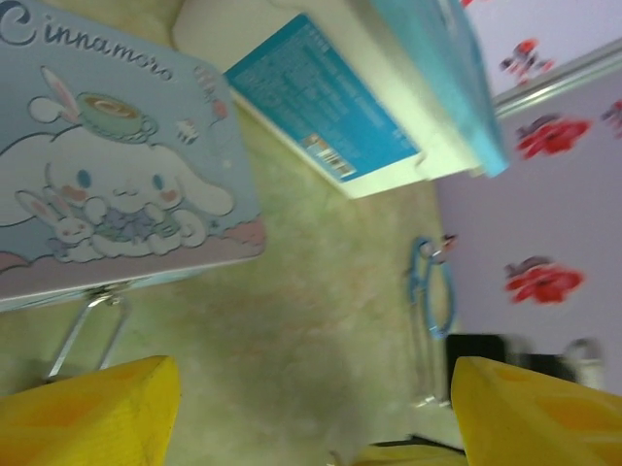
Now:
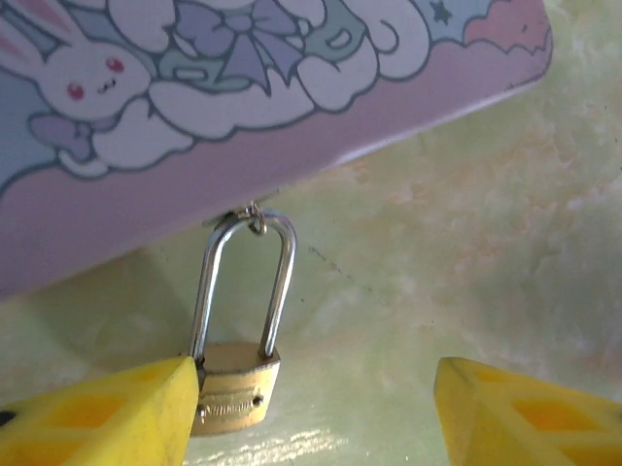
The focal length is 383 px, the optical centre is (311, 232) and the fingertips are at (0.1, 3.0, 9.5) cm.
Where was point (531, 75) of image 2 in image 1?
[251, 254]
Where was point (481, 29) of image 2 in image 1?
[231, 233]
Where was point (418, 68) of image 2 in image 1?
[199, 244]
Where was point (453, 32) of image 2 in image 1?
[218, 232]
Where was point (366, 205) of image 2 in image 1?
[176, 310]
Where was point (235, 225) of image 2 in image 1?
[100, 299]
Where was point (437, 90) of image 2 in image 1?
[206, 254]
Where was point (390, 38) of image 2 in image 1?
[189, 231]
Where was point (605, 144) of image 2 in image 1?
[337, 299]
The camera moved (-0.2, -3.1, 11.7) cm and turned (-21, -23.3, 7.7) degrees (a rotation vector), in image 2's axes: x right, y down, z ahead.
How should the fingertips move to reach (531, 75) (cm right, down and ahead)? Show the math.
In image 1: (251, 254)
Lens distortion: small
Corrected for the turn = (251, 254) rotated by (21, 23.3, -7.7) degrees = (405, 104)
Shift in x = 405 − 531 = -126 px
Pixels from centre = 405 − 311 = 94 px
Depth = (focal length × move right − pixels from centre × move ahead) ÷ shift = (383 × (-0.2) − 94 × 11.7) ÷ (-126) = (-76.6 − 1099.8) ÷ (-126) = -1176.4 ÷ (-126) = 9.3 cm
Right of the camera = (x − centre x) × depth ÷ focal length = (531 − 311) × 9.3 ÷ 383 = 5.3 cm
Down from the camera = (y − centre y) × depth ÷ focal length = (75 − 232) × 9.3 ÷ 383 = -3.8 cm
Offset = (right, down, depth) − fingertips = (5.3, -3.8, 9.3) − (0.1, 3.0, 9.5) = (5.2, -6.8, -0.2) cm
Is that point where the fingertips would close? no
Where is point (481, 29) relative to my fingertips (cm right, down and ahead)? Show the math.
In image 1: (231, 233)
Lens distortion: small
Corrected for the turn = (231, 233) rotated by (21, 23.3, -7.7) degrees = (381, 85)
Shift in x = 381 − 481 = -100 px
Pixels from centre = 381 − 311 = 70 px
Depth = (focal length × move right − pixels from centre × move ahead) ÷ shift = (383 × (-0.2) − 70 × 11.7) ÷ (-100) = (-76.6 − 819) ÷ (-100) = -895.6 ÷ (-100) = 9.0 cm
Right of the camera = (x − centre x) × depth ÷ focal length = (481 − 311) × 9.0 ÷ 383 = 4.0 cm
Down from the camera = (y − centre y) × depth ÷ focal length = (29 − 232) × 9.0 ÷ 383 = -4.8 cm
Offset = (right, down, depth) − fingertips = (4.0, -4.8, 9.0) − (0.1, 3.0, 9.5) = (3.9, -7.8, -0.5) cm
Is that point where the fingertips would close? no
